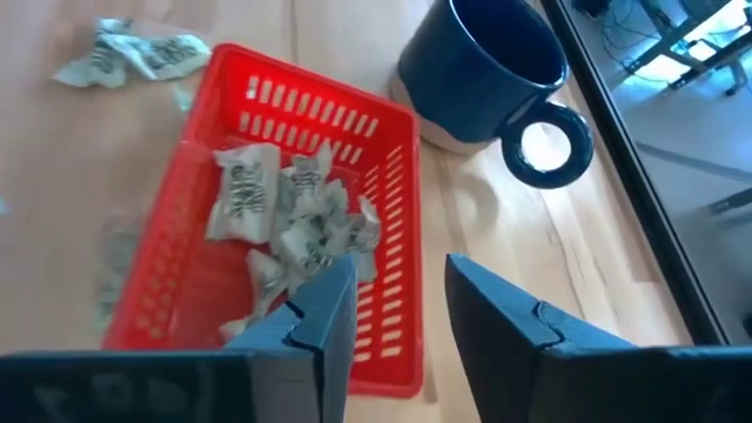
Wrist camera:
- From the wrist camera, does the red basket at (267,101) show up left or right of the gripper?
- Left.
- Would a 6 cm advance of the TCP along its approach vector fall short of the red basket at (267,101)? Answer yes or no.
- Yes.
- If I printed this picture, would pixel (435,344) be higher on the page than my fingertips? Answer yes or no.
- No.
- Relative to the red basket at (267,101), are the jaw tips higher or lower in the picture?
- Lower.
